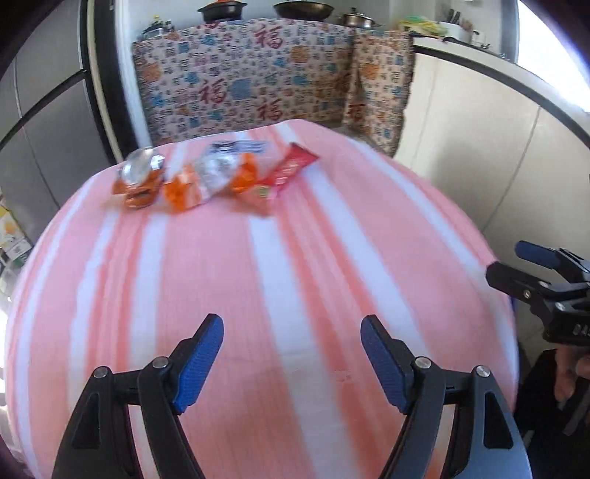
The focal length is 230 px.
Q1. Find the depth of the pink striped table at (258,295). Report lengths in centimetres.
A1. ~14.8 centimetres.

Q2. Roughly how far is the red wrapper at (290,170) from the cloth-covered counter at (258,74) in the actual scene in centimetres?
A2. ~73.4 centimetres.

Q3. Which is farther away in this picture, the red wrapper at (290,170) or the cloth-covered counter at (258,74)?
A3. The cloth-covered counter.

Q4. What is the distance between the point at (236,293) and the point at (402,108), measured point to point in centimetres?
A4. ~90.8 centimetres.

